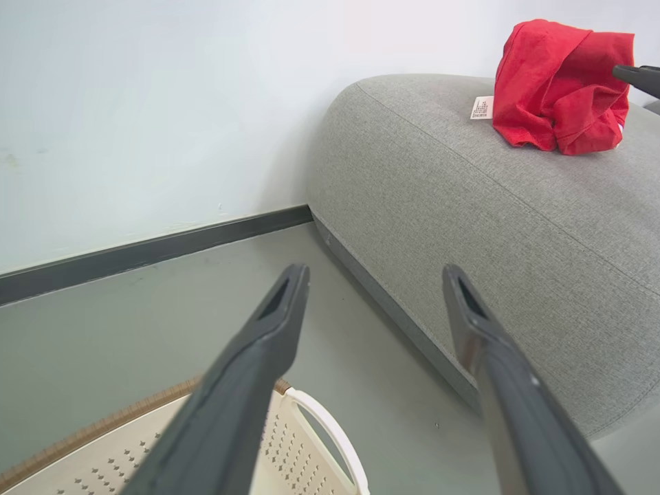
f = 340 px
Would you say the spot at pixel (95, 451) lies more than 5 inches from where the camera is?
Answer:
yes
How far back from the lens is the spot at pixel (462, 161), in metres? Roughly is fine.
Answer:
0.36
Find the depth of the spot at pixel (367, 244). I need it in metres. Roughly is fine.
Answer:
0.48
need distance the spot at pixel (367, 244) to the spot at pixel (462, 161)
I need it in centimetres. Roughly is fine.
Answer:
18
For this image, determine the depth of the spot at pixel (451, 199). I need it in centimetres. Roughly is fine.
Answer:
36
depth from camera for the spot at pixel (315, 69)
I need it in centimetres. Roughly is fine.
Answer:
51
